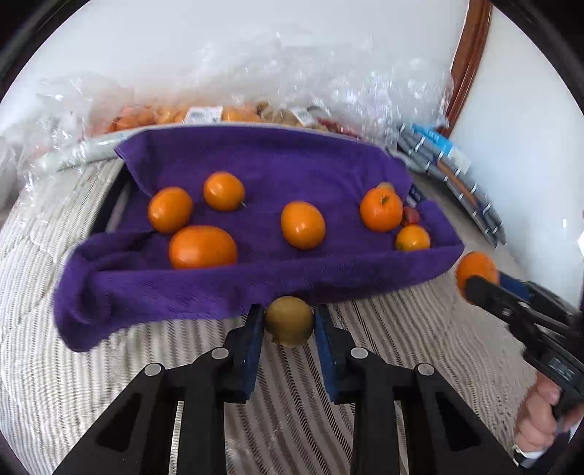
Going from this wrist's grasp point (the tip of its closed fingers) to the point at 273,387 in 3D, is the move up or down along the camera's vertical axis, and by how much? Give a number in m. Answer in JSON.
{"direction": "down", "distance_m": 0.041}

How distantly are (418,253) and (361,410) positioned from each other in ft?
0.450

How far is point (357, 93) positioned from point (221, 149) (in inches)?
10.29

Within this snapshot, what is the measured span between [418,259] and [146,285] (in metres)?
0.183

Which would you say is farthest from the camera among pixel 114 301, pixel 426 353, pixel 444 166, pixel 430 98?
pixel 444 166

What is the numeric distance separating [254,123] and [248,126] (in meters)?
0.021

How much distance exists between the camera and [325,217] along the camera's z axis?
0.204 m

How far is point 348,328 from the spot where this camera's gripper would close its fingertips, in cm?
4.7

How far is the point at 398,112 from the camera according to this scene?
28.1 centimetres

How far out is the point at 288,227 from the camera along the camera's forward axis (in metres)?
0.159

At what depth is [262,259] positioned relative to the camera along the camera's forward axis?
15.9cm

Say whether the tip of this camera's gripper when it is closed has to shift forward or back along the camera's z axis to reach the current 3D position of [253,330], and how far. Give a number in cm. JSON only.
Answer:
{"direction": "back", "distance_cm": 3.6}

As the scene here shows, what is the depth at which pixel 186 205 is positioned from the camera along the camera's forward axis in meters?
0.151

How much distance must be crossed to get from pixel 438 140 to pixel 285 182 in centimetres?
39.6

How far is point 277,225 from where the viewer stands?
0.601ft

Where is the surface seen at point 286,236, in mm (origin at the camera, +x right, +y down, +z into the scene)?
(-2, -12, 163)

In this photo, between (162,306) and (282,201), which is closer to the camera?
(162,306)

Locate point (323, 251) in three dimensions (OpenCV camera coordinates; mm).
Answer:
(28, -2, 178)

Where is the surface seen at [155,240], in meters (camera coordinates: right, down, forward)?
(-0.097, -0.009, 0.143)

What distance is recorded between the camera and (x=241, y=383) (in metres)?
0.067

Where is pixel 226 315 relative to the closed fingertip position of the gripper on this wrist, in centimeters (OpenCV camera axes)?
(-3.7, 0.3, -0.3)

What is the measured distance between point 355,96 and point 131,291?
16.16 inches

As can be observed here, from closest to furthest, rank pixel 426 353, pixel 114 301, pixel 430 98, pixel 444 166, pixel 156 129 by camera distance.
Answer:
pixel 114 301
pixel 426 353
pixel 156 129
pixel 430 98
pixel 444 166

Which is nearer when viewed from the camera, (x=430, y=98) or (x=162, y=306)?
(x=162, y=306)

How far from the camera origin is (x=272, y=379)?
0.114 metres

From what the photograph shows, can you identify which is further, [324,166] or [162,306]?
[324,166]

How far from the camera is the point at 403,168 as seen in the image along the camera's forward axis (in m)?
0.304
